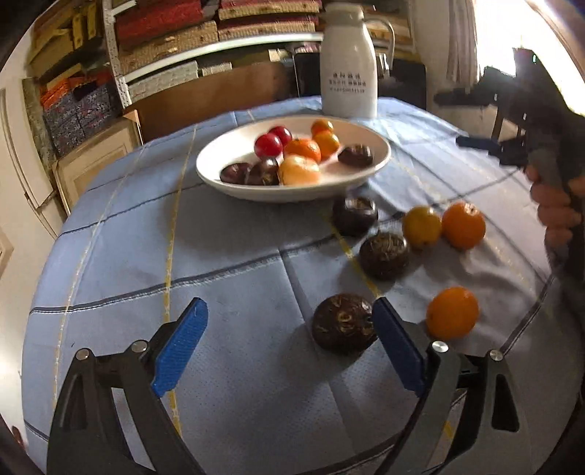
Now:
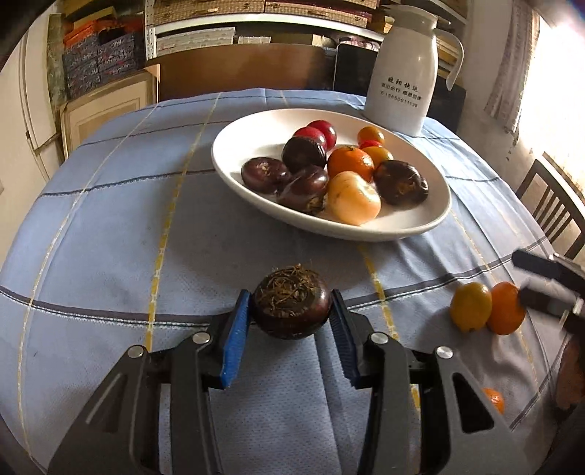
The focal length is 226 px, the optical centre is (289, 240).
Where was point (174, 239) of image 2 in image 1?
[179, 233]
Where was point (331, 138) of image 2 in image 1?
[286, 137]
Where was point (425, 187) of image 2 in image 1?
[367, 152]
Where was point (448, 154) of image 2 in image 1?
[405, 126]
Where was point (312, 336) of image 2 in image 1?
[284, 270]
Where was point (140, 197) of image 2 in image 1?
[148, 214]
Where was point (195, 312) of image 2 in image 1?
[199, 272]
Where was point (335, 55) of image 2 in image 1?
[293, 65]
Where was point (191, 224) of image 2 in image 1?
[190, 221]
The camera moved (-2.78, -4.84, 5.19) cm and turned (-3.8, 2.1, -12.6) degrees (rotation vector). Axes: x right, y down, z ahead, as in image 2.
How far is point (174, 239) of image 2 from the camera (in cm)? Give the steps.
Same point in image 1: (179, 233)
Lens distortion: too large to triangulate
Depth by eye ≈ 16.5 cm
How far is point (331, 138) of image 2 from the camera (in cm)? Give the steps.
Same point in image 1: (286, 137)
Lens distortion: too large to triangulate
Depth by eye ≈ 24.1 cm
